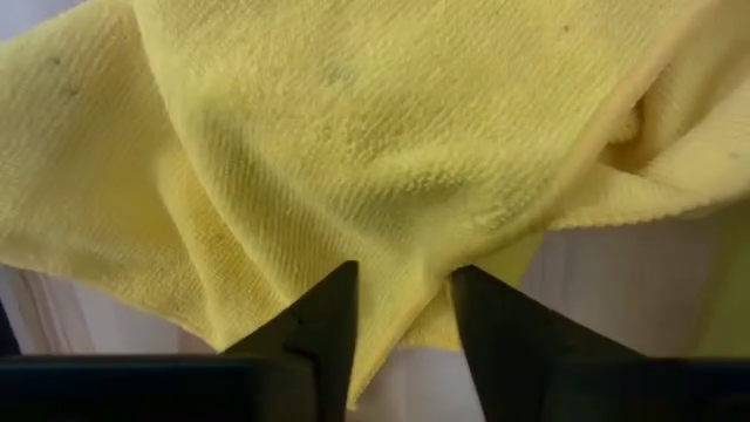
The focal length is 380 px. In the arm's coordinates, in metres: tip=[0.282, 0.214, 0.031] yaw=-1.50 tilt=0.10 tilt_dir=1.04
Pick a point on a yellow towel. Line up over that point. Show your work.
Yellow towel: at (256, 141)
Spot straight below the gripper: (413, 277)
Gap right in the image ≈ -0.044 m
Gap up in the image ≈ 0.039 m
Image right, in the arm's axes = (cos(yaw), sin(yaw)) = (cos(-1.50), sin(-1.50)) = (0.071, -0.997)
Image up, in the arm's axes = (-sin(yaw), cos(yaw)) = (0.997, 0.071)
Move = gap right · image right + gap up · image up = -0.044 · (0.071, -0.997) + 0.039 · (0.997, 0.071) = (0.036, 0.047) m
Target = tip + move = (0.282, 0.214) + (0.036, 0.047) = (0.318, 0.261) m
Length of the move = √(0.036² + 0.047²) = 0.059 m
Lined up already (within 0.02 m)? 0.059 ≥ 0.02, so no
